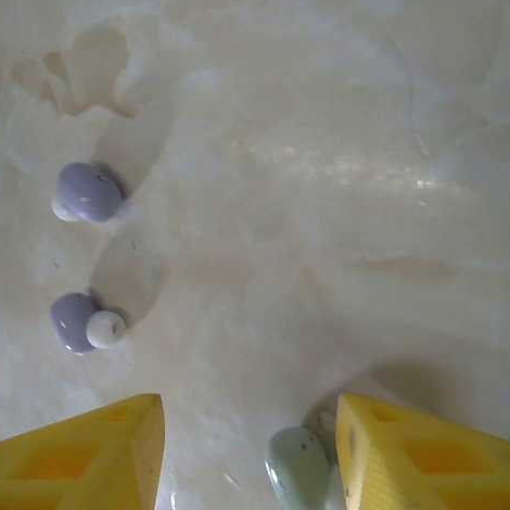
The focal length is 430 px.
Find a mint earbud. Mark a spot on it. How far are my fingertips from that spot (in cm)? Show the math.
Where the fingertips would meet: at (250, 415), depth ≈ 9.3 cm
Mint earbud: at (296, 467), depth ≈ 10.8 cm
Ahead = object depth − fingertip depth = 10.8 − 9.3 = 1.5 cm
Right of the fingertips ≈ 1.2 cm
Down from the fingertips ≈ 1.9 cm
Straight-line distance = √(ahead² + right² + down²) = √(1.5² + 1.2² + 1.9²) = 2.7 cm
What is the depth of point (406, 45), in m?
0.088
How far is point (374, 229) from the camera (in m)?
0.098
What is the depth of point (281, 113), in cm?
10.4
